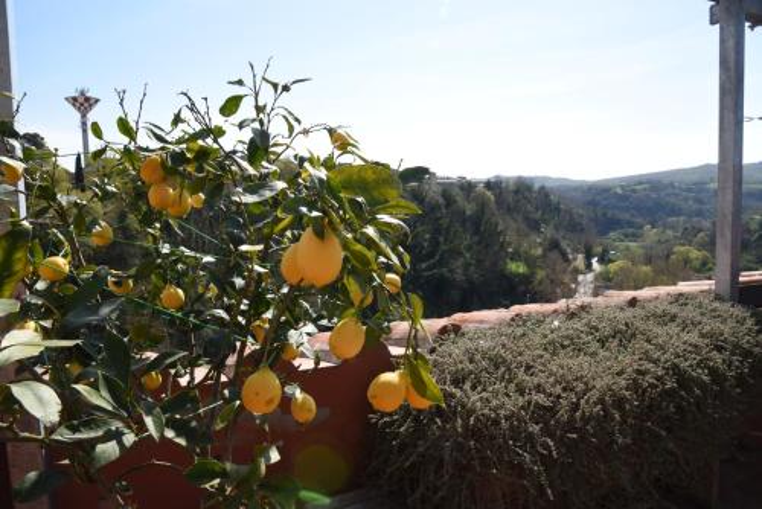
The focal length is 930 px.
Depth of the ripe lemon at (319, 258) from the viewer in meters?
1.34 m.
Is the separation between the green leaf at (368, 183) and the camera under 0.9 m?
No.
Of point (119, 430) and point (140, 336), which has the smaller depth?
Point (119, 430).
Could you estimate how far point (115, 392) is from the camera in meters?
1.48 m.
What's the depth to point (349, 240) in meters?
1.39 m.
